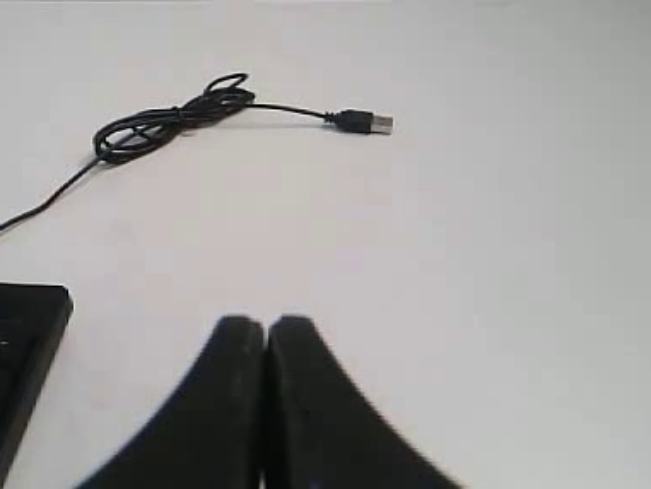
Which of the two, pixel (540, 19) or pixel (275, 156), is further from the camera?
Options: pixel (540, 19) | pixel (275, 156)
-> pixel (540, 19)
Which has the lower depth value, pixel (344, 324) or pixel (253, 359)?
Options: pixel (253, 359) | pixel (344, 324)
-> pixel (253, 359)
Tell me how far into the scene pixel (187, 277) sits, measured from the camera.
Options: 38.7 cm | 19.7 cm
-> 38.7 cm
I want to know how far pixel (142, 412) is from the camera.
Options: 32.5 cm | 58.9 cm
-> 32.5 cm
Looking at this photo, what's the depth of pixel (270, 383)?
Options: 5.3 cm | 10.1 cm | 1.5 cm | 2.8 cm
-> 10.1 cm
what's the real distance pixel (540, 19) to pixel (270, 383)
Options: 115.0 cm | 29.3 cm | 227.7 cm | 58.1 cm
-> 58.1 cm
